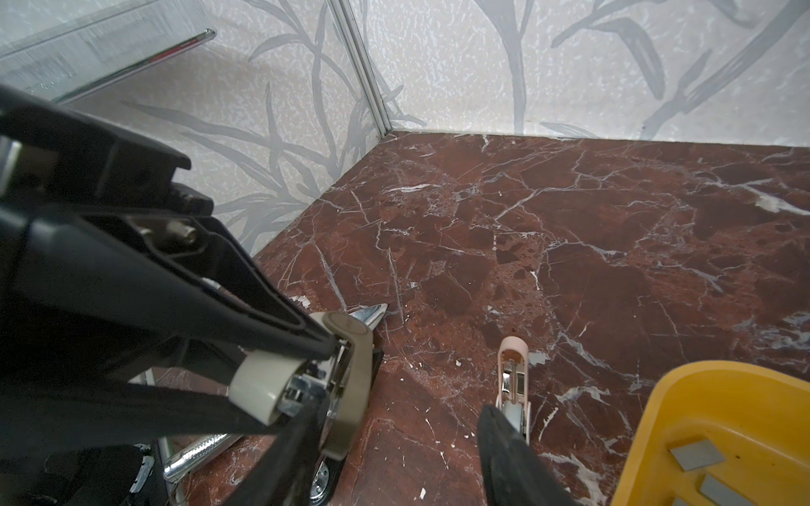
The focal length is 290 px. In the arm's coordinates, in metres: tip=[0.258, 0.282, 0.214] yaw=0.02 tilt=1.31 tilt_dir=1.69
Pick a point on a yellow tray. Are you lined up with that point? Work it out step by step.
Yellow tray: at (701, 372)
Going straight down, the gripper lands: below the picture
Offset right in the picture ≈ 0.160 m
Offset up in the picture ≈ 0.049 m
Picture right, in the arm's axes = (cos(yaw), sin(yaw)) = (cos(0.02), sin(0.02)) = (1.000, 0.020)
Picture up, in the arm's axes = (-sin(yaw), cos(yaw)) = (-0.020, 1.000)
Move = offset right × picture right + offset up × picture up = 0.160 × (1.000, 0.020) + 0.049 × (-0.020, 1.000) = (0.159, 0.052) m
New position = tip + move = (0.258, 0.282) + (0.159, 0.052) = (0.417, 0.334) m
Distance to move = √(0.159² + 0.052²) = 0.167 m
Lined up (within 0.02 m)? 0.167 ≥ 0.02, so no
